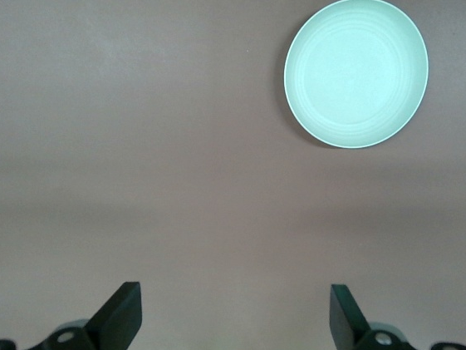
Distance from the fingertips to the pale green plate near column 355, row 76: 44.2 cm.
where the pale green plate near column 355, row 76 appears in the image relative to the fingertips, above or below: Above.
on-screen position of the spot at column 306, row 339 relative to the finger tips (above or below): Below.
